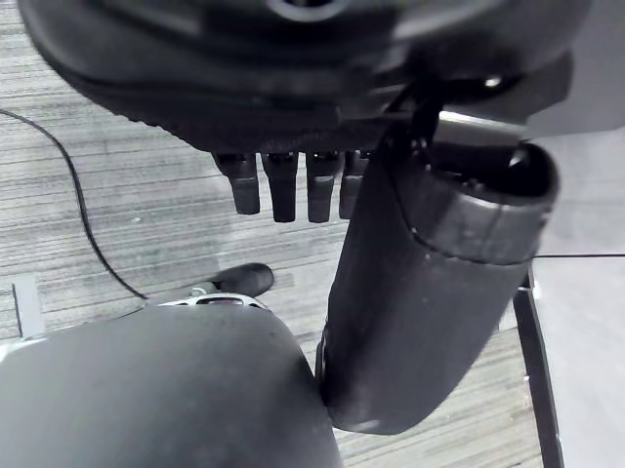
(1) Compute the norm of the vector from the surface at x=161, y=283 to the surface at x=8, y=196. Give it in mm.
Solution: Roughly 293 mm in a straight line.
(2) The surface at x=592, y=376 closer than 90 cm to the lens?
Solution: Yes
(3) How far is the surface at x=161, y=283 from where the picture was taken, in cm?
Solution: 55.3 cm or so.
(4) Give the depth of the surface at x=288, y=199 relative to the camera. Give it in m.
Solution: About 0.154 m.
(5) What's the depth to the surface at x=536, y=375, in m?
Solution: It's 0.758 m away.
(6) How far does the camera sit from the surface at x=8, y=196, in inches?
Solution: Its depth is about 19.8 in.
